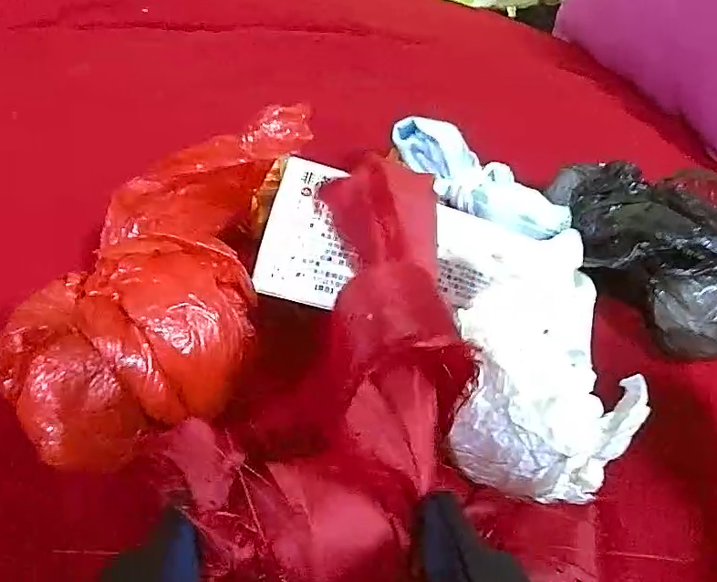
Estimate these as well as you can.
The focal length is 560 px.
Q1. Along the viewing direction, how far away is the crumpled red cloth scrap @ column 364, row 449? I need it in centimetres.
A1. Roughly 10.6 cm.

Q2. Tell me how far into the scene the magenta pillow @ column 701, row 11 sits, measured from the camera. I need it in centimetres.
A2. Roughly 41.9 cm.

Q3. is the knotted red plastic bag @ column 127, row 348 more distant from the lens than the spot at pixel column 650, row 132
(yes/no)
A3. No.

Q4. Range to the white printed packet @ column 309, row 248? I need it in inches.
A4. Roughly 5.8 in.

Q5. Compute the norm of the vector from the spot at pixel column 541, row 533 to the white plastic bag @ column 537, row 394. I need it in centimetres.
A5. Roughly 3.1 cm.

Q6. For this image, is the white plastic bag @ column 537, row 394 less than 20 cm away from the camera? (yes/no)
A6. Yes.

